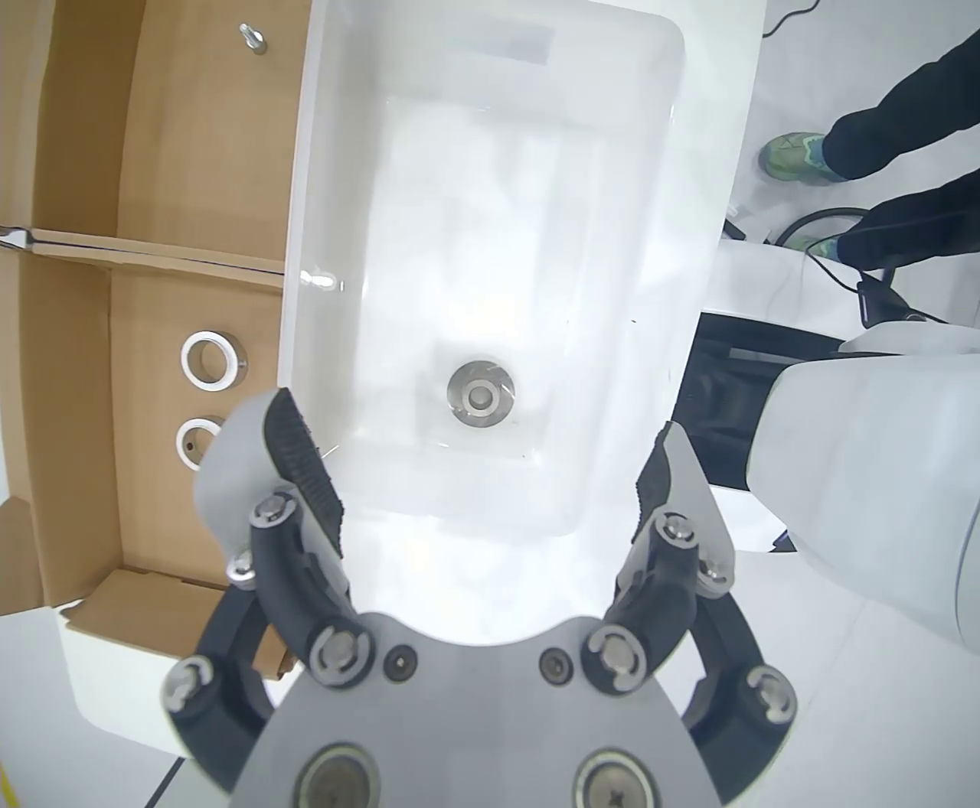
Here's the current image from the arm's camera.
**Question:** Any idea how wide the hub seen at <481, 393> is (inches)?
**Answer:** 2.2 inches.

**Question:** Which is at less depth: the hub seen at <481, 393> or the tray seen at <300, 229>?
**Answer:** The tray.

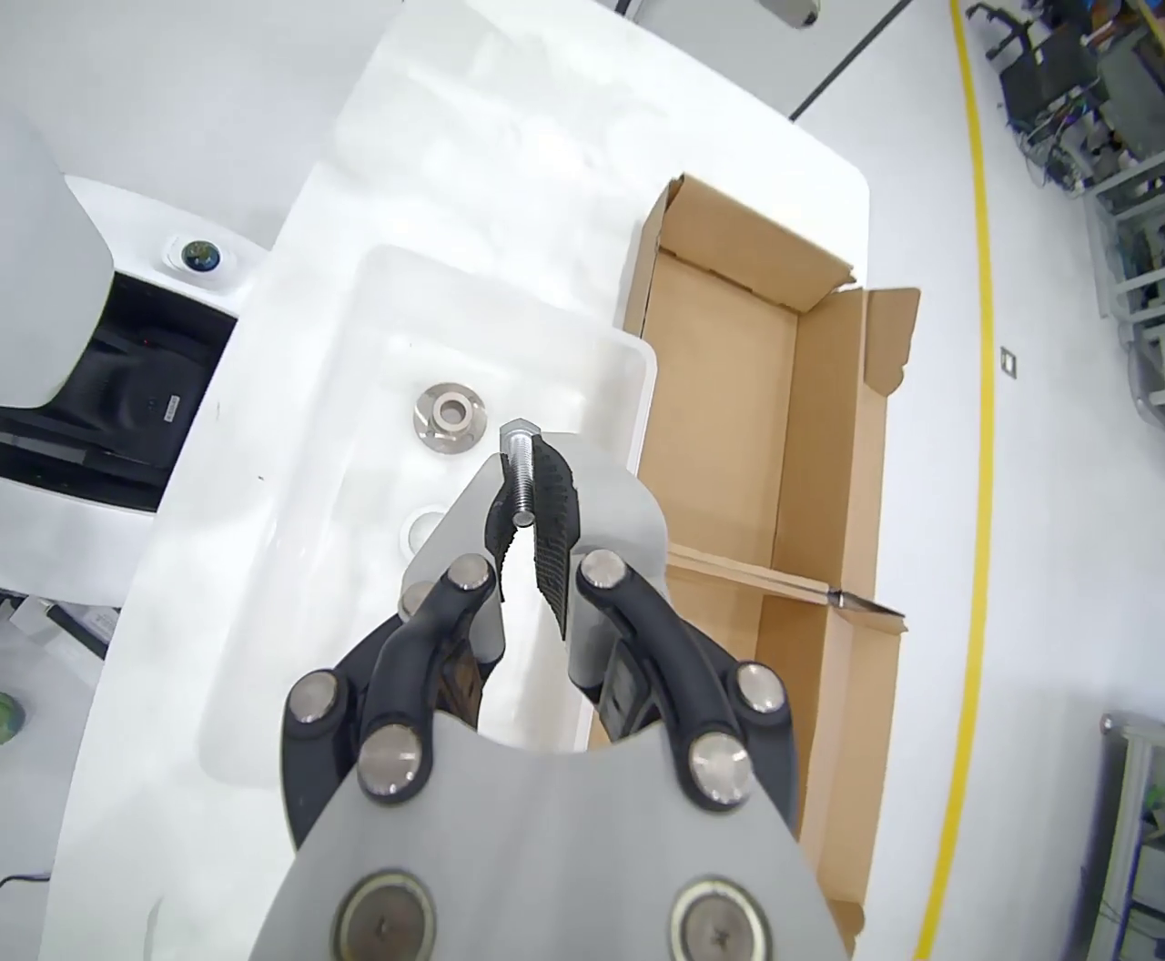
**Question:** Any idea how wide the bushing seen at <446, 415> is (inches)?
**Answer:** 2.2 inches.

